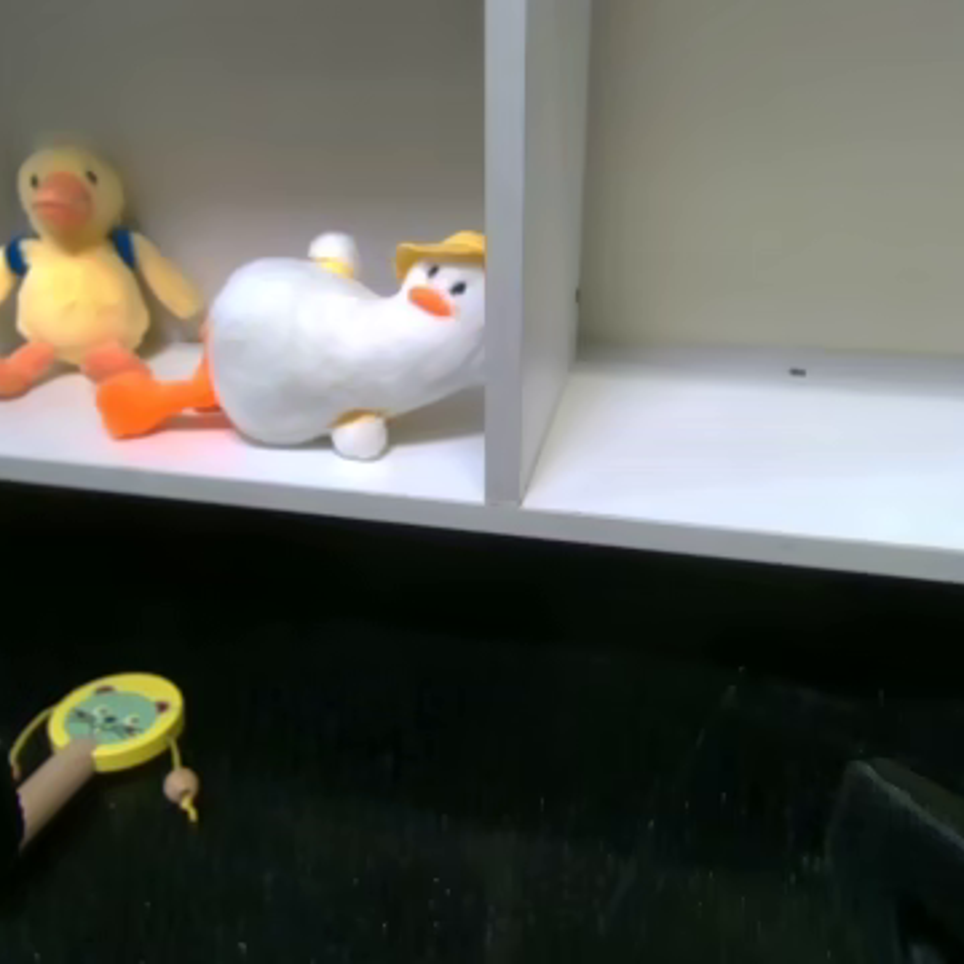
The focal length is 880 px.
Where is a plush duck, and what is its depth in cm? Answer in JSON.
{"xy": [328, 360], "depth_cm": 34.0}
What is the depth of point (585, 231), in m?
0.463
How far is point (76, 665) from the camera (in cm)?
38.7
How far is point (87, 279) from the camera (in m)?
0.442
